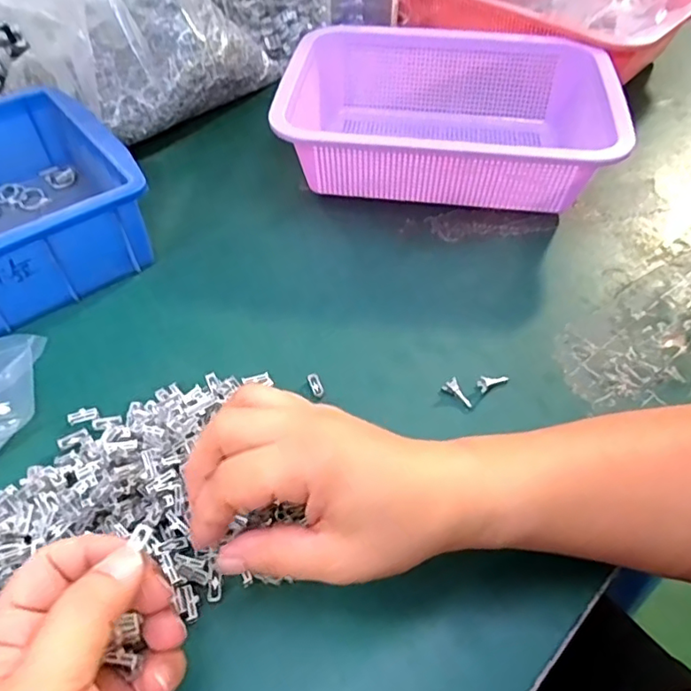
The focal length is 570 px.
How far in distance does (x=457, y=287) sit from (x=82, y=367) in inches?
10.30

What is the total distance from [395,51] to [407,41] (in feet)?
0.043

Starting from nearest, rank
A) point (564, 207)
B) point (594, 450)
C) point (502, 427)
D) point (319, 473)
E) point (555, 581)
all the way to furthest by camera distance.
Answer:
point (319, 473), point (594, 450), point (555, 581), point (502, 427), point (564, 207)

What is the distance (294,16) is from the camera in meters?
0.586

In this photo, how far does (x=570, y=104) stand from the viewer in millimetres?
496

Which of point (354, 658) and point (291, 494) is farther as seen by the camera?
point (354, 658)

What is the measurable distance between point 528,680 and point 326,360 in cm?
20.9

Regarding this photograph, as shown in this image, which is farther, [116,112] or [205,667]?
[116,112]

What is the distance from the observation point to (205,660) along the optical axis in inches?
10.19

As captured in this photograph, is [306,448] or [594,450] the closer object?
[306,448]

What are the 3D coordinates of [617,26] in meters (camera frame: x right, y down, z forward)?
(0.288, -0.338, 0.600)

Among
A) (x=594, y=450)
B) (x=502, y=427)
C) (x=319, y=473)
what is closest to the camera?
(x=319, y=473)

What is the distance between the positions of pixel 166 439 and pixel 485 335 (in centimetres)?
21.4

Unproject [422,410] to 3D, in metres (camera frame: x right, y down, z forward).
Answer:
(0.047, 0.040, 0.348)

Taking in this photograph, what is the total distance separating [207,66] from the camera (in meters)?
0.507

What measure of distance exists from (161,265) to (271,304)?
0.093m

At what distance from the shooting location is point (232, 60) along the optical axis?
0.531 m

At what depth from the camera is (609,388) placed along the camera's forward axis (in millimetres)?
355

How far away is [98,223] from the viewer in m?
0.373

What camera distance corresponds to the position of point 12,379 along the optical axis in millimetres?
348

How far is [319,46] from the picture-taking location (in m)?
0.505

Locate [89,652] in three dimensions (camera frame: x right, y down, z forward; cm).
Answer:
(-8.4, 10.1, 18.6)

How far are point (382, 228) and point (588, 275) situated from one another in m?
0.160
